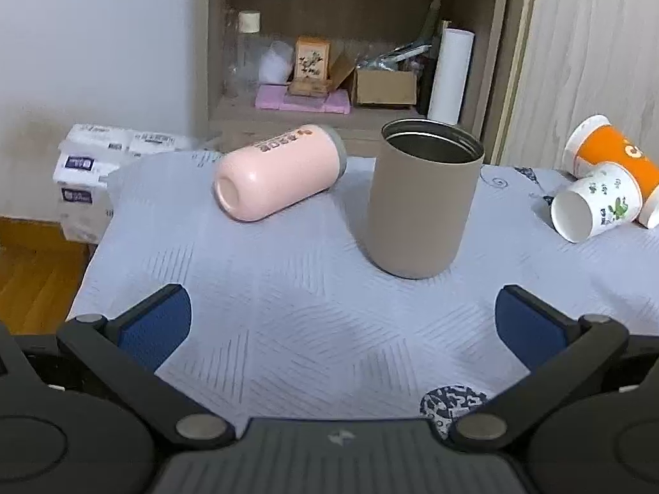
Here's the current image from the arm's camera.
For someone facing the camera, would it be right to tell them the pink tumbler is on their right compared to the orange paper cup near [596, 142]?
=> yes
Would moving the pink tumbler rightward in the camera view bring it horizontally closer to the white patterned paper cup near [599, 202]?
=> yes
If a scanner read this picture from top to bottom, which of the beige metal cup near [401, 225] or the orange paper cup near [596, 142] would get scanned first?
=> the orange paper cup
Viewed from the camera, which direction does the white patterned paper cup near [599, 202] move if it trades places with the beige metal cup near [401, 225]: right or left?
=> left
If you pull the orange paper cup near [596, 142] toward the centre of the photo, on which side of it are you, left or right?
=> left
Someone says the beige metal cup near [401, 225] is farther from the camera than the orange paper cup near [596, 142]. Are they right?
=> no
